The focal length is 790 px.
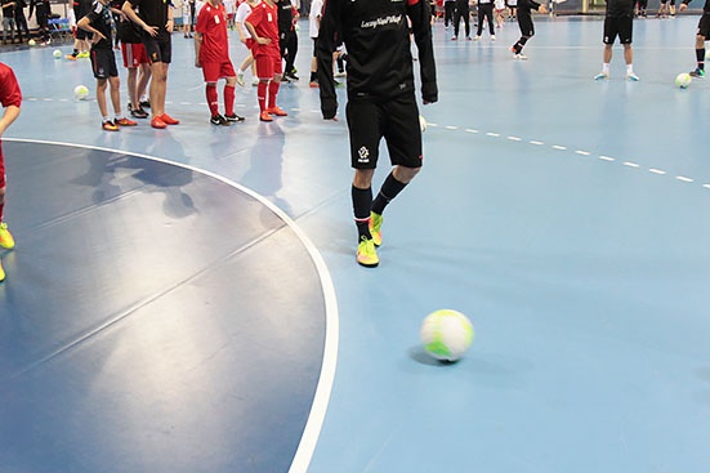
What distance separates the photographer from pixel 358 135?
5.21 metres

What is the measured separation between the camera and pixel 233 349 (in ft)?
13.9

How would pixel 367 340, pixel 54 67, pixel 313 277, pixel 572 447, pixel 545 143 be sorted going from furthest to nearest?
pixel 54 67, pixel 545 143, pixel 313 277, pixel 367 340, pixel 572 447

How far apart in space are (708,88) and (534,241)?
337 inches

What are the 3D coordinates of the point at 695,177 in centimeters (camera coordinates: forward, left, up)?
(737, -313, 55)

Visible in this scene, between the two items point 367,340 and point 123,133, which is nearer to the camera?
point 367,340

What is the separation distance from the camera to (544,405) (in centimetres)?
366

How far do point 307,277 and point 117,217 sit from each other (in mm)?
2192

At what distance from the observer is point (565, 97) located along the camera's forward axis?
12.2 m

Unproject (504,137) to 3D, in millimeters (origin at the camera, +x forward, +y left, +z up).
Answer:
(9375, -1768, 1181)

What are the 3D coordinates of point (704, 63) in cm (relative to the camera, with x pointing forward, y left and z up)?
(1473, -646, 321)

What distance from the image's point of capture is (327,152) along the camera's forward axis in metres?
8.81

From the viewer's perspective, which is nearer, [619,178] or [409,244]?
[409,244]

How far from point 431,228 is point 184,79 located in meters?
10.9

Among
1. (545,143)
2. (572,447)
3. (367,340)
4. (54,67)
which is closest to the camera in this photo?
(572,447)

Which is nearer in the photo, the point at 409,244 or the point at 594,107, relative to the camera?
the point at 409,244

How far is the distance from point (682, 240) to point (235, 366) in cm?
347

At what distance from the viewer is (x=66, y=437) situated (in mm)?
3458

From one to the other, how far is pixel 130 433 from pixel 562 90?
426 inches

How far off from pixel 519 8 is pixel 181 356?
51.4 ft

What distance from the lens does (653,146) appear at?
341 inches

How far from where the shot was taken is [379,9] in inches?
195

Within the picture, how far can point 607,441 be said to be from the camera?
3365 millimetres
